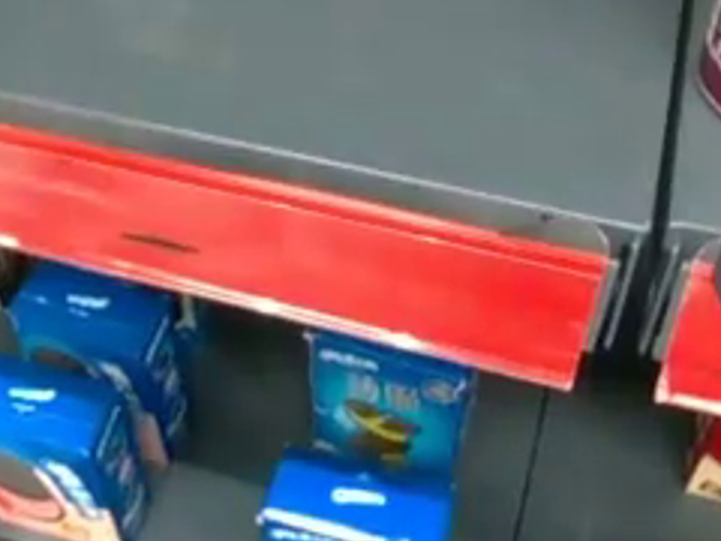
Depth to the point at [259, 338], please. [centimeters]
72.0
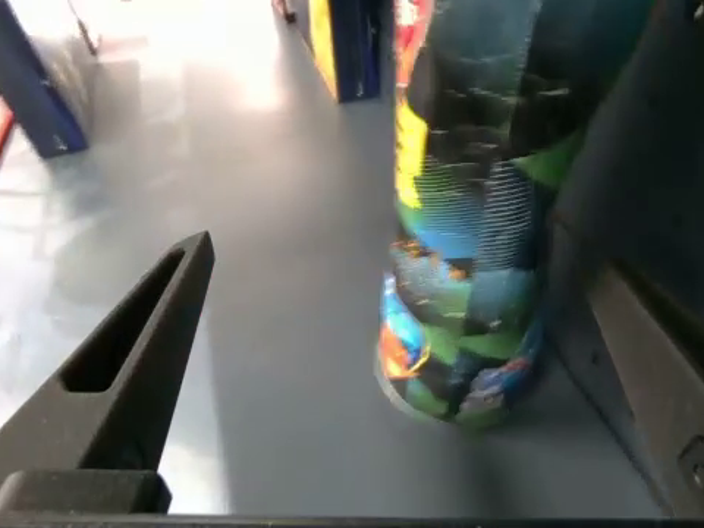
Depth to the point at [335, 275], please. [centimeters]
27.8
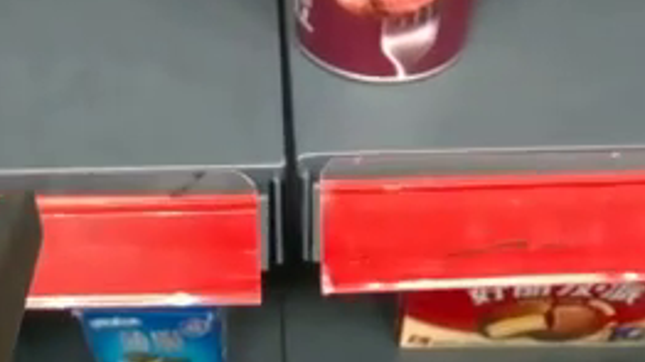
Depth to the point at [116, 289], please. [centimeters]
27.8
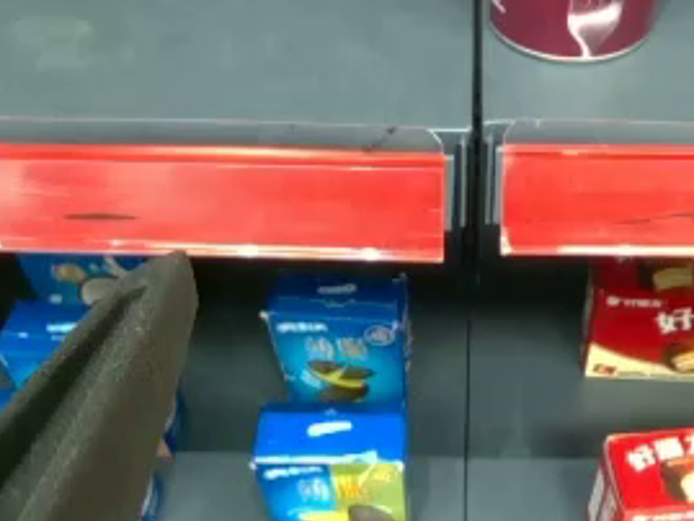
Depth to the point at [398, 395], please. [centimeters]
65.0
